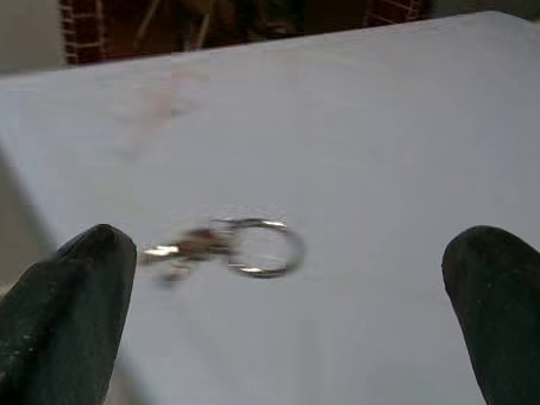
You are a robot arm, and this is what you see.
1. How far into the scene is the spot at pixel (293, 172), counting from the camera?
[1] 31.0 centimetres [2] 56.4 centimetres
[1]
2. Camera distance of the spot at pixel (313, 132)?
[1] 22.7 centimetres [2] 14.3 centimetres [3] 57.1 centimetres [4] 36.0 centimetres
[4]
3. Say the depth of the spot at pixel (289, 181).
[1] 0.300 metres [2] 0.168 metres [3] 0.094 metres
[1]
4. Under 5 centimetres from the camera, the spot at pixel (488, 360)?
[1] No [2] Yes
[1]
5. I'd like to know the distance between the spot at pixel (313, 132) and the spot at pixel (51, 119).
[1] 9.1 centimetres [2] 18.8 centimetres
[2]
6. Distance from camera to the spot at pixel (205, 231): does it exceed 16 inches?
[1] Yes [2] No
[2]
